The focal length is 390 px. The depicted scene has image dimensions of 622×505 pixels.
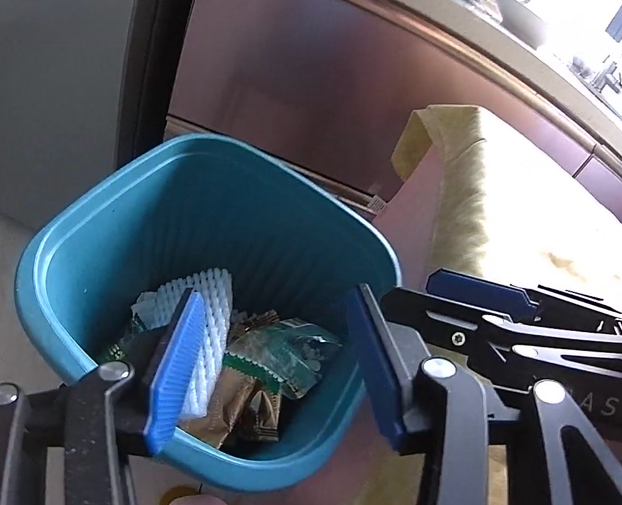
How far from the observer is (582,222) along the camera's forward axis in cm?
34.0

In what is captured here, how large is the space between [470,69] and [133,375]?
0.573m

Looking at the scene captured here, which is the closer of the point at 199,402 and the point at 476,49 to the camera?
the point at 199,402

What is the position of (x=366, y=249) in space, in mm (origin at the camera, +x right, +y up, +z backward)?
(40, 1, -278)

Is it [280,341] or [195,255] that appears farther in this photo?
[195,255]

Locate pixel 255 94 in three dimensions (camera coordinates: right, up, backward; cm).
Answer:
(-8.5, 24.7, -56.7)

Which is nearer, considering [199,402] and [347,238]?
[199,402]

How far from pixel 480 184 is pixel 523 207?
0.153 ft

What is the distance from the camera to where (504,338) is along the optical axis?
12.1 centimetres

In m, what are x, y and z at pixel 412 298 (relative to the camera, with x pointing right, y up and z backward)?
(0.042, -0.019, -0.155)

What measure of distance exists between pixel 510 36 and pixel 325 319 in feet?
1.554

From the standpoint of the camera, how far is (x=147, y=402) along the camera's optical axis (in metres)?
0.074

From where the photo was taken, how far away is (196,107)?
23.47 inches

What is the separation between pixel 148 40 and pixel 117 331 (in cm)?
41.9

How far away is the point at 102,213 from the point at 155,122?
1.713 ft

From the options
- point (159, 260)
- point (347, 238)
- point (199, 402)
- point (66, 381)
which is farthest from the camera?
point (159, 260)

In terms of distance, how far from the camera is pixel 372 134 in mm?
598

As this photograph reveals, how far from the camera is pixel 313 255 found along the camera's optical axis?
29.9cm

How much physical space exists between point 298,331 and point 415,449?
0.196 metres

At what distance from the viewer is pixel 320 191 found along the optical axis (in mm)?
276

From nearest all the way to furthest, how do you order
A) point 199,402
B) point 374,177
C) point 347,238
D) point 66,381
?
point 66,381 → point 199,402 → point 347,238 → point 374,177

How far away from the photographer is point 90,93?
47.9 centimetres

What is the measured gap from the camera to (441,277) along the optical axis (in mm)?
199
